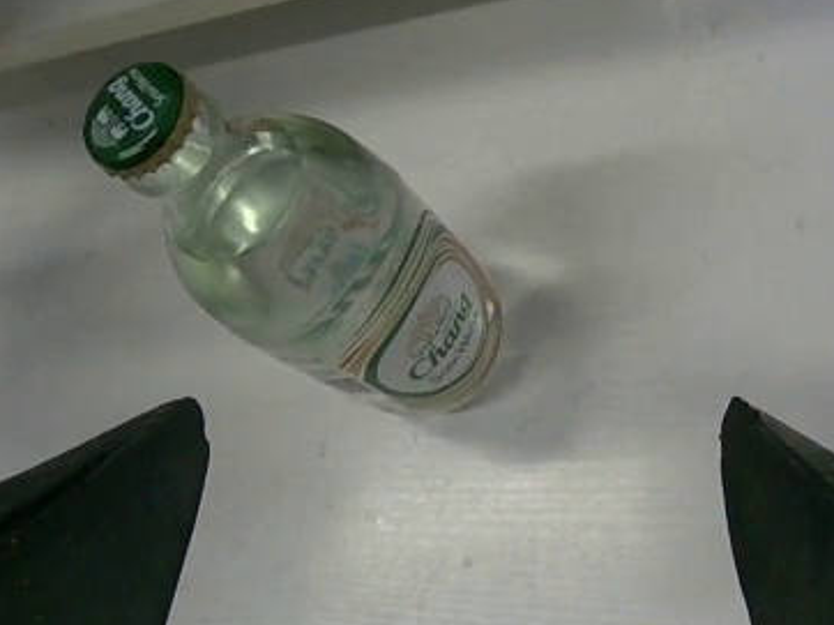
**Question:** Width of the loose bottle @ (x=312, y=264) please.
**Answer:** around 6.0 centimetres

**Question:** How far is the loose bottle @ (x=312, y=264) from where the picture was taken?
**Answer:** around 22.9 centimetres

